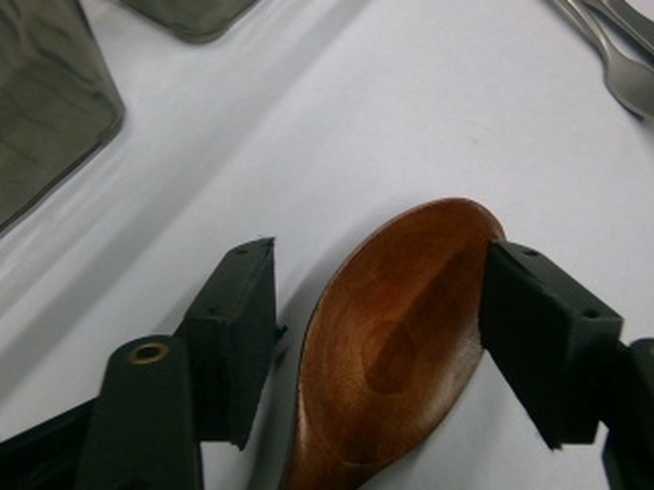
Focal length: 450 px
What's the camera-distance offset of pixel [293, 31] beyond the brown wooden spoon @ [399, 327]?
6.2 cm

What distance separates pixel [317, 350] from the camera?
8.5 cm

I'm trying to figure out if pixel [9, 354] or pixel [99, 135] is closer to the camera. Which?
pixel [9, 354]

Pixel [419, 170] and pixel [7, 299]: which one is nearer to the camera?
pixel [7, 299]

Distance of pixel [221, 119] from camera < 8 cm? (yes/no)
no

